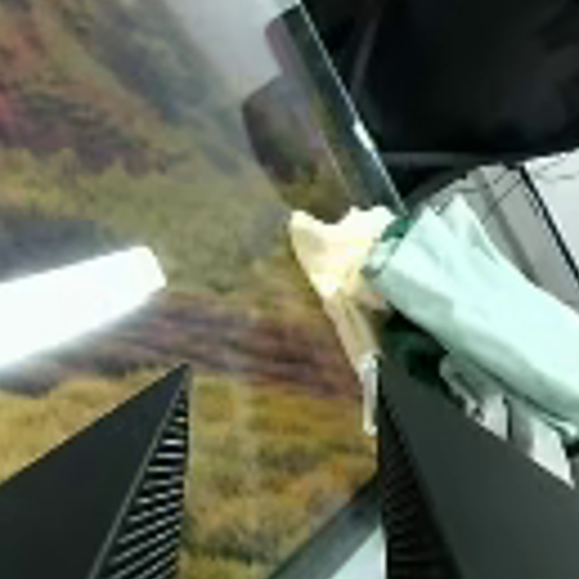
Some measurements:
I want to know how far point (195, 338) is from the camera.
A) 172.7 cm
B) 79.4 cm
B)
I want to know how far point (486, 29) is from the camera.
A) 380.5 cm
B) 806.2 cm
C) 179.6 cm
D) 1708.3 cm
C)
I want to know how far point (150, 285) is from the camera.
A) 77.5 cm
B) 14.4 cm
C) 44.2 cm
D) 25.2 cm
A)
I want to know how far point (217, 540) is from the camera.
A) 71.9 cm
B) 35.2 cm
A)
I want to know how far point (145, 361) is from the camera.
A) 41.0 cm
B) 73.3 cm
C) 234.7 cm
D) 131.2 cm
B)
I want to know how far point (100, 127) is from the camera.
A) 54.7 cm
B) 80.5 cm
B)
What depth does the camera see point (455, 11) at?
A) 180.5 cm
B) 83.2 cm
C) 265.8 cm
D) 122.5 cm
A)
